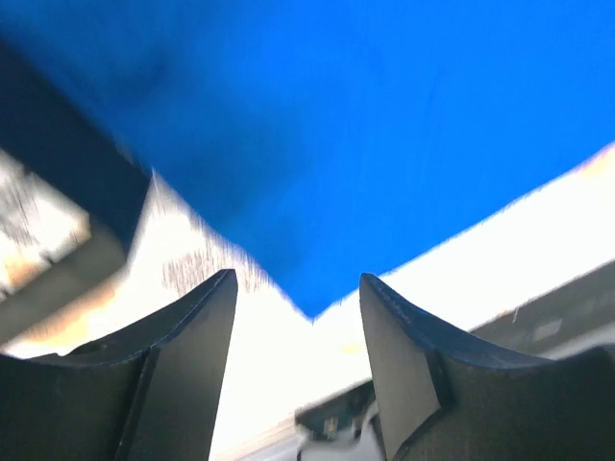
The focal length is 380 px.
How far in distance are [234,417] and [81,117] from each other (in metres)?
0.310

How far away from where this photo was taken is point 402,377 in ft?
0.287

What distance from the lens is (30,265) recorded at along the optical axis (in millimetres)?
201

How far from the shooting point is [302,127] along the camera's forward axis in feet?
0.608

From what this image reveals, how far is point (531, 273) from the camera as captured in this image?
0.988ft

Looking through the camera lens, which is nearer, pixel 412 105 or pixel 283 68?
pixel 283 68

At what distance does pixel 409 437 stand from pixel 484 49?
0.176 meters

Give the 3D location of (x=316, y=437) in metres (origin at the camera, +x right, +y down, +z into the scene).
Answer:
(0.018, 0.214, 0.393)

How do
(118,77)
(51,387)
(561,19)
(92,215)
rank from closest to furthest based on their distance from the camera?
(51,387) < (92,215) < (118,77) < (561,19)

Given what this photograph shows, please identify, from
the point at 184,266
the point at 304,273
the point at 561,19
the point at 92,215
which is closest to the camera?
the point at 92,215

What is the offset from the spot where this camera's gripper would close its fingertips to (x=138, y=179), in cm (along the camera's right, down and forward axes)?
(-6.8, -4.2, 1.2)

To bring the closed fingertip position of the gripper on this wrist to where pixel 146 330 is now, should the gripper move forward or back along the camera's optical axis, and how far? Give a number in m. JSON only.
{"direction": "back", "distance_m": 0.064}

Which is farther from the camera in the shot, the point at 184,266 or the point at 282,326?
the point at 282,326

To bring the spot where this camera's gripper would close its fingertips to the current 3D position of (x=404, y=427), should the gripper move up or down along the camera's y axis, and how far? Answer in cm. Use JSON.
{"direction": "down", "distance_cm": 2.7}

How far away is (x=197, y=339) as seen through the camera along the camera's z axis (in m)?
0.096

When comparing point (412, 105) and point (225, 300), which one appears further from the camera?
point (412, 105)

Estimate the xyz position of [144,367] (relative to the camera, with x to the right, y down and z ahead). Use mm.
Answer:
(-27, 23, 64)

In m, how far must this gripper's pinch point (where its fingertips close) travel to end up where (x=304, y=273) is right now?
0.100

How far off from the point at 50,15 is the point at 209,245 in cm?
12.8

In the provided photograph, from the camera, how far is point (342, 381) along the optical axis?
1.166 feet

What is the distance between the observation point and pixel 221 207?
0.204 m

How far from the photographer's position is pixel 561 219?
267 millimetres

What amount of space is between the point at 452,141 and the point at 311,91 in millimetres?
86

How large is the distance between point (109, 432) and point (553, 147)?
0.258 m

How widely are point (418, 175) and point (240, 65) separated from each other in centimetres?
11.5

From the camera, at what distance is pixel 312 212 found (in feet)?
0.720

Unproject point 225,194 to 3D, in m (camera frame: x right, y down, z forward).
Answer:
(-0.039, -0.021, 0.200)
